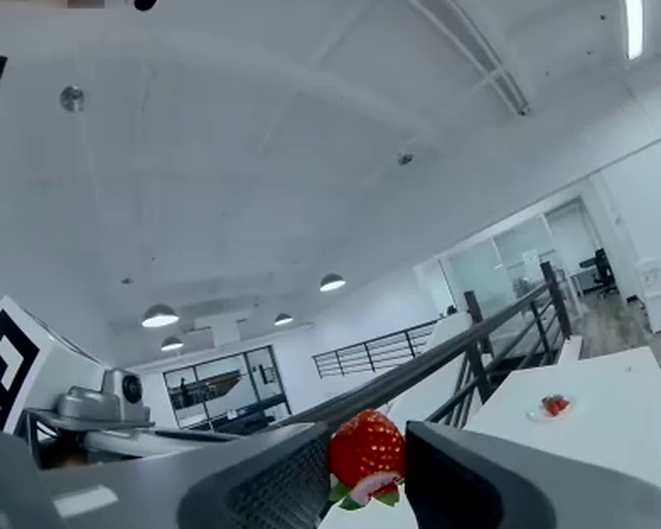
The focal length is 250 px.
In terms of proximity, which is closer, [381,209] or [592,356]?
[592,356]

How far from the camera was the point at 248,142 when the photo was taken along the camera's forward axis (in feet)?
9.251

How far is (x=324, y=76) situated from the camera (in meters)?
2.200

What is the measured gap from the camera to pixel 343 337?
5774 millimetres

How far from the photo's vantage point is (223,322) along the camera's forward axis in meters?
5.609

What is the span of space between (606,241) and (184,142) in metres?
6.335

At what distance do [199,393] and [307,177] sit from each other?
5644 mm

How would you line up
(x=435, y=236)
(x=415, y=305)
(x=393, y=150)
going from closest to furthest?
(x=393, y=150), (x=435, y=236), (x=415, y=305)

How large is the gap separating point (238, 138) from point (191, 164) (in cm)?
62.9

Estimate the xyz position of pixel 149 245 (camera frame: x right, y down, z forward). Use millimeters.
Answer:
(-2824, -367, 3698)

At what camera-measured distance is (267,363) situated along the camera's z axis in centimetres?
621.9

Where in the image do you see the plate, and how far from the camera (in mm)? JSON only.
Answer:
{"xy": [537, 415], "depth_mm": 451}

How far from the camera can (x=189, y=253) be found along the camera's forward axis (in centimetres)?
427.9

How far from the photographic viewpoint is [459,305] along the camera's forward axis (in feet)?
15.127

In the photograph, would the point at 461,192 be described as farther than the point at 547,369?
Yes

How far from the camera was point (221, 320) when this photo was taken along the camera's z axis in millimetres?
5608

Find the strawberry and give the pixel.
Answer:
[368,454]

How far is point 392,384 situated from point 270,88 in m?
2.708

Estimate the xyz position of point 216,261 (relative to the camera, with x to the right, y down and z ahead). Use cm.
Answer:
(-216.2, -8.2, 479.2)
